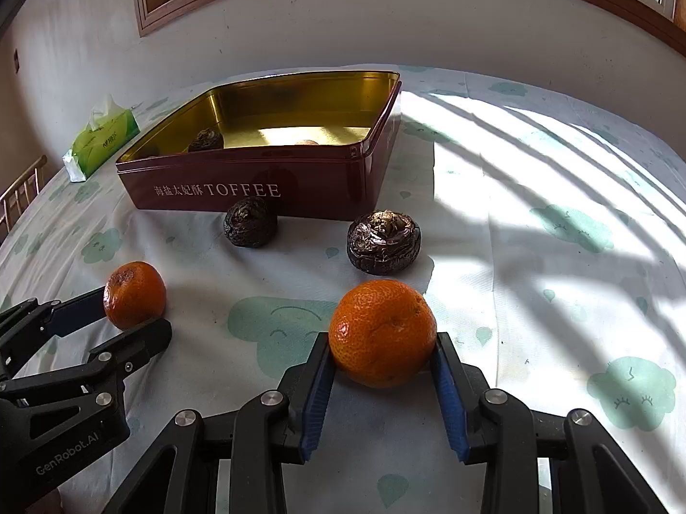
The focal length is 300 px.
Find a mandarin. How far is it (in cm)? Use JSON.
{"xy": [383, 332], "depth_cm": 9.9}
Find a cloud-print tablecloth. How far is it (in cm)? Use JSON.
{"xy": [578, 277], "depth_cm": 15.0}
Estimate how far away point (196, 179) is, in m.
0.17
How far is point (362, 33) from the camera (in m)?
0.48
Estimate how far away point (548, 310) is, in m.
0.14
